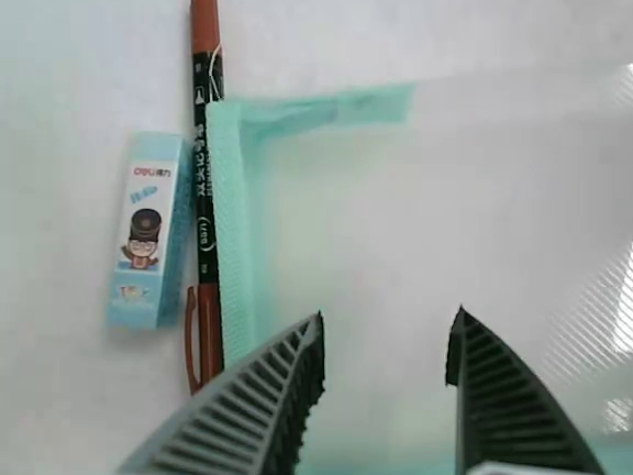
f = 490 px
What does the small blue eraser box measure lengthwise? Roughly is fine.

Roughly 6 cm at its longest.

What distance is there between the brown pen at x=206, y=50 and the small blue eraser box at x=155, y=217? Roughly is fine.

About 6 cm, straight-line.

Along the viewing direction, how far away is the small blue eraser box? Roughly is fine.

16 cm.

